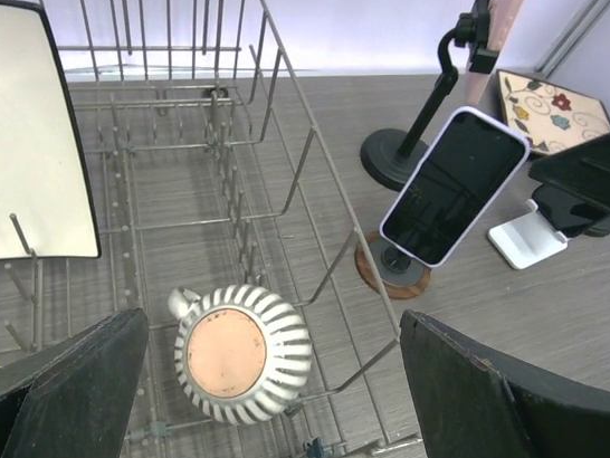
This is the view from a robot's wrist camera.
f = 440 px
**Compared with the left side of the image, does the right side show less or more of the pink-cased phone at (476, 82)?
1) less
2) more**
2) more

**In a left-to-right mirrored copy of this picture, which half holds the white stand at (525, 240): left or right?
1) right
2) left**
2) left

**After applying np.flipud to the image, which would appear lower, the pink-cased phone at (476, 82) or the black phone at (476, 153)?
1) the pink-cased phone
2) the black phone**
1) the pink-cased phone

